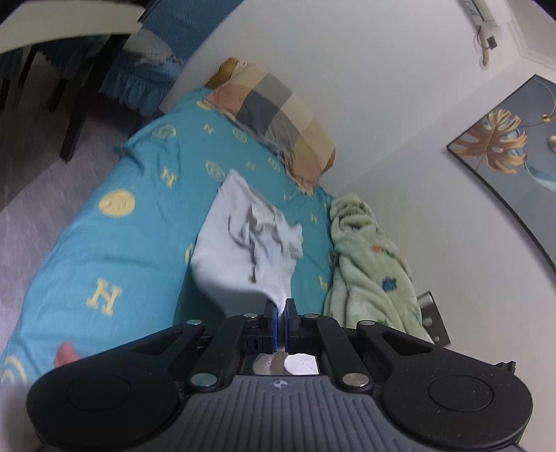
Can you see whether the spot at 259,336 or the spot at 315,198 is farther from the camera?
The spot at 315,198.
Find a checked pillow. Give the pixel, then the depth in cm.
278,115, 112.3 centimetres
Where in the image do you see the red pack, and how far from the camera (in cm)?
Not in frame.
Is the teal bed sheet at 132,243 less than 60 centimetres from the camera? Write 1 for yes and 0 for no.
1
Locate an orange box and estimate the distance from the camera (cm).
Not in view.
